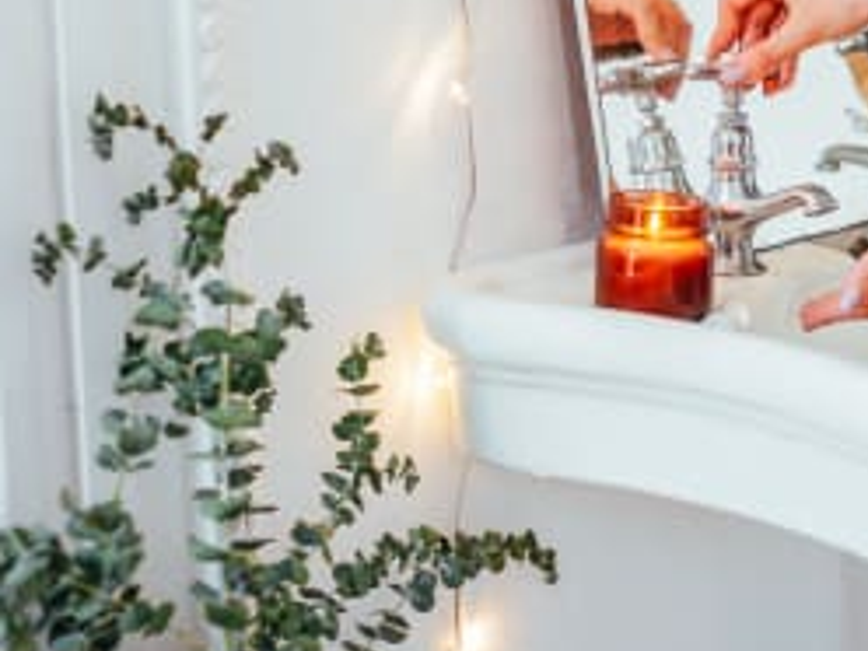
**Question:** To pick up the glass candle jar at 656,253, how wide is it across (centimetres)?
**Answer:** About 7cm across.

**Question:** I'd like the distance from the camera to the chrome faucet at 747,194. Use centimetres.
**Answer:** Maybe 210cm.

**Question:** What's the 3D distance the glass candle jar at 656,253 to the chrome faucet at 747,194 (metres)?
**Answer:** Around 0.13m, point to point.

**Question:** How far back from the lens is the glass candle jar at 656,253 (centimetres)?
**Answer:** Somewhere near 199cm.

